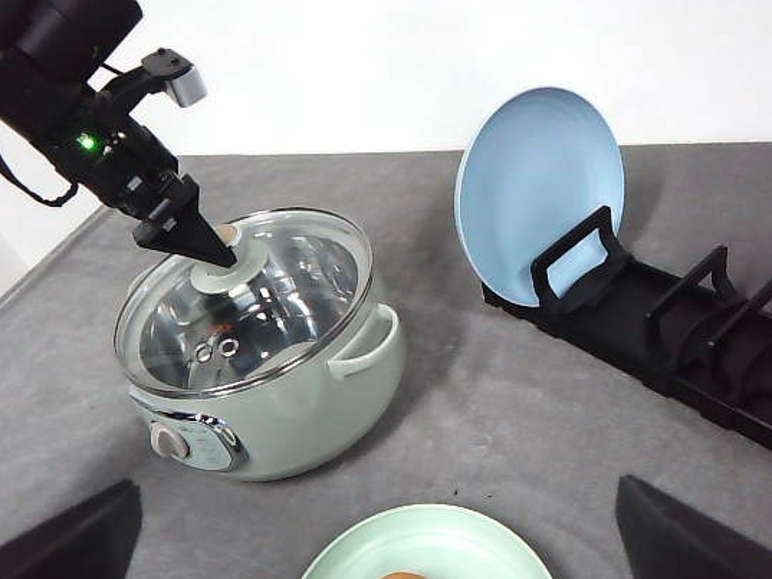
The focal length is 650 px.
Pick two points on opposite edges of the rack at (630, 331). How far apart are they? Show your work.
Real size ≈ 13.1 cm
Edges: (651, 388), (726, 249)
Size in the image = √((726 − 651)² + (388 − 249)²) = 158 px
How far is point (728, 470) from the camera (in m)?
0.492
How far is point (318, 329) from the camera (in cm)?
63.6
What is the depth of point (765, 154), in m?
0.741
